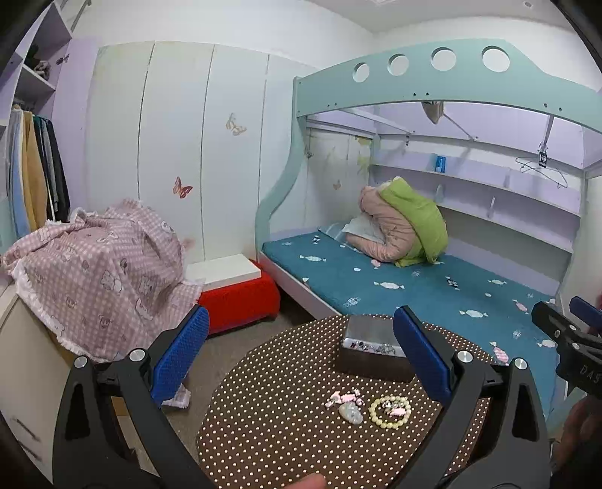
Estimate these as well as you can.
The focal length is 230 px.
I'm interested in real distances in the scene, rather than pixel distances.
The distance of the spot at (464, 172) from the spot at (381, 156) is about 0.82 metres.
Measured in 3D, the distance from the spot at (297, 372) to the spot at (392, 164) is 1.97 metres.
The distance between the lens and the spot at (329, 386) is 0.33 metres.
Checking the spot at (297, 372) against the spot at (317, 90), the farther from the camera turns out to be the spot at (317, 90).
Given the spot at (429, 216) and the spot at (392, 164), the farther one from the lens is the spot at (392, 164).
In this image, the depth of the spot at (381, 156) is roughly 1.97 metres.
The depth of the spot at (464, 172) is 1.36 metres.
